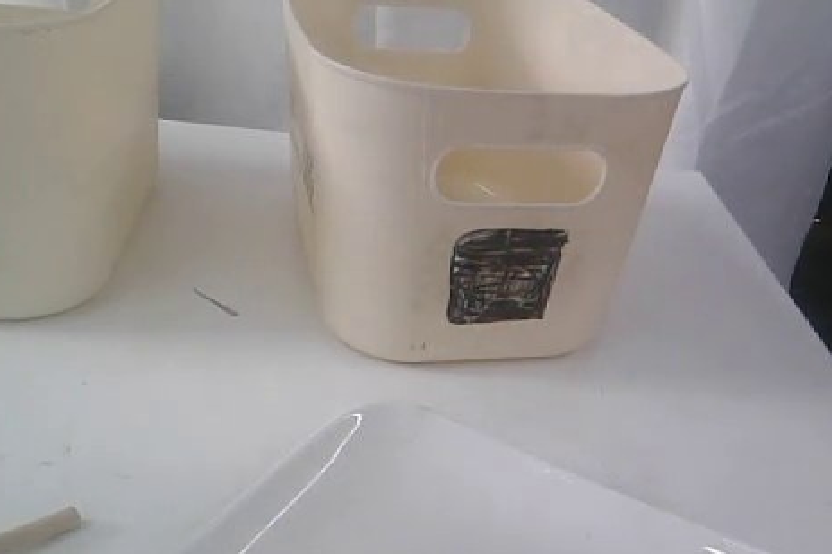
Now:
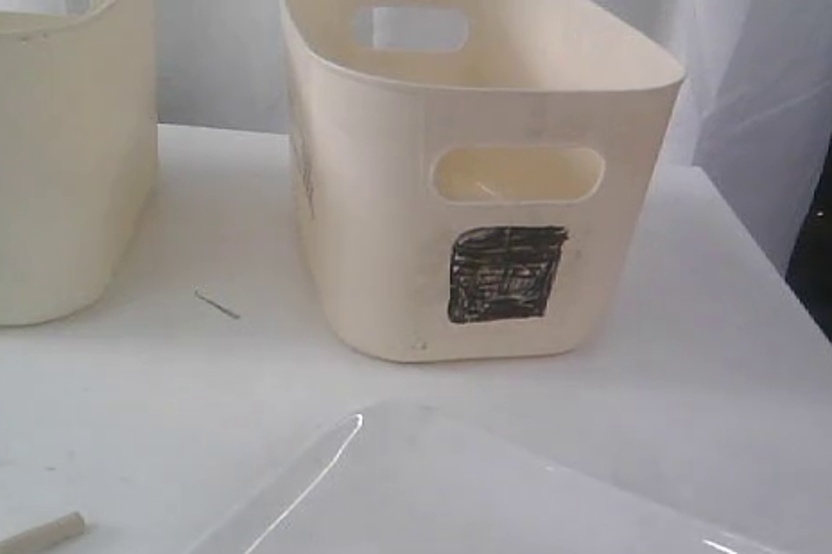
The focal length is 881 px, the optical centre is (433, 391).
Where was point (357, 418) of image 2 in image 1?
[355, 418]
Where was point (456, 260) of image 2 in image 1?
[456, 261]
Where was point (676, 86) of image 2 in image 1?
[678, 91]
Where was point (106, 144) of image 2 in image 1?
[107, 139]
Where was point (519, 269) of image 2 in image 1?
[519, 271]
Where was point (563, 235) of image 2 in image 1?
[564, 238]
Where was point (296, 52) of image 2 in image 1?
[300, 51]
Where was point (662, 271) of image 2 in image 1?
[661, 276]
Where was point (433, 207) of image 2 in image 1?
[434, 207]
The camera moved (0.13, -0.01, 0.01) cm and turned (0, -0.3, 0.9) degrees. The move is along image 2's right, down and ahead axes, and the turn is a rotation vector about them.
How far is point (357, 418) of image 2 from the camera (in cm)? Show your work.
Same point in image 1: (355, 418)
Lens distortion: small
Corrected for the turn = (355, 418) rotated by (0, 0.3, -0.9) degrees = (360, 419)
Parallax in x = 360 − 357 = 3 px, too small to triangulate
Estimated depth ≈ 40.0 cm
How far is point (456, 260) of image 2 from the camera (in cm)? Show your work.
Same point in image 1: (456, 261)
Lens distortion: small
Corrected for the turn = (456, 261) rotated by (0, 0.3, -0.9) degrees = (459, 261)
Parallax in x = 459 − 456 = 3 px, too small to triangulate
Estimated depth ≈ 38.8 cm
